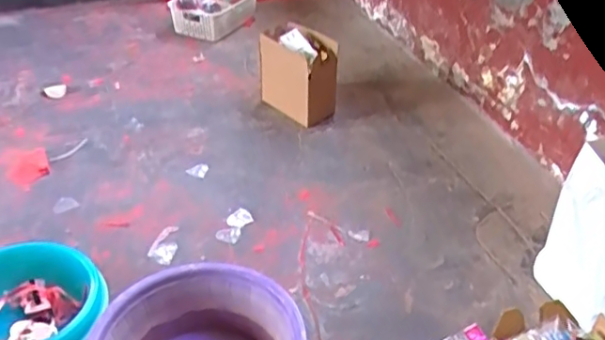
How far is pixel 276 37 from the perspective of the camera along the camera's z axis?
138.8 centimetres

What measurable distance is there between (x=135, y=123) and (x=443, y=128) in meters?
0.75

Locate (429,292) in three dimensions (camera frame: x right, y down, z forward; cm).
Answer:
(22.0, 21.2, 101.7)

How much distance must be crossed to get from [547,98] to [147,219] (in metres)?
0.86

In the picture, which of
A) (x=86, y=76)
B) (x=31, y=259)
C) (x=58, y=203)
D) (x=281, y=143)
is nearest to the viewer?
(x=31, y=259)

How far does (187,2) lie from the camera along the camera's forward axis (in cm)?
161.7

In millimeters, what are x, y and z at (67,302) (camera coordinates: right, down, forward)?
(-382, 216, 956)

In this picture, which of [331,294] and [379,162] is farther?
[379,162]

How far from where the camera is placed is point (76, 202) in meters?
1.19

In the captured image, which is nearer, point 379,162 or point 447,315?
point 447,315

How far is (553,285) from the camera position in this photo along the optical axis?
98.7 centimetres

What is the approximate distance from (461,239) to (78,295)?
686mm

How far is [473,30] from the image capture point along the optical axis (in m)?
1.44

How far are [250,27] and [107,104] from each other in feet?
2.01

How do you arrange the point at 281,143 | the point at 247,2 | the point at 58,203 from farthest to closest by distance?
the point at 247,2
the point at 281,143
the point at 58,203

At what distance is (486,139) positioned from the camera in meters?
1.42

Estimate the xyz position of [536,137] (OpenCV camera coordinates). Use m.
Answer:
(0.523, -0.072, 1.315)

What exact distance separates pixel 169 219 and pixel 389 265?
1.389 feet

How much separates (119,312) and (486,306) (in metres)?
0.60

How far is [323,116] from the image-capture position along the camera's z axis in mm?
1466

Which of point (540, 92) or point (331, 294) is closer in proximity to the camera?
point (331, 294)

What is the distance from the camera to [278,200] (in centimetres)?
121.3

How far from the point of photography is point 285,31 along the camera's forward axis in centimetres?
142.6
